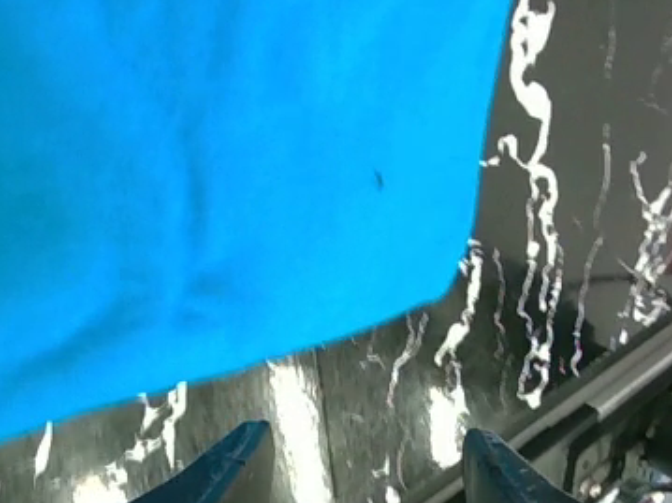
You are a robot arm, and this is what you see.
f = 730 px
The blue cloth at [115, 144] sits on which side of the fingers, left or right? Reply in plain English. Aligning the TCP with the blue cloth at [115, 144] requires a shift to the left.
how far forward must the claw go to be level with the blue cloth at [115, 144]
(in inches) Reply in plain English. In the gripper's forward direction, the gap from the tips to the blue cloth at [115, 144] measures 2.5 inches.
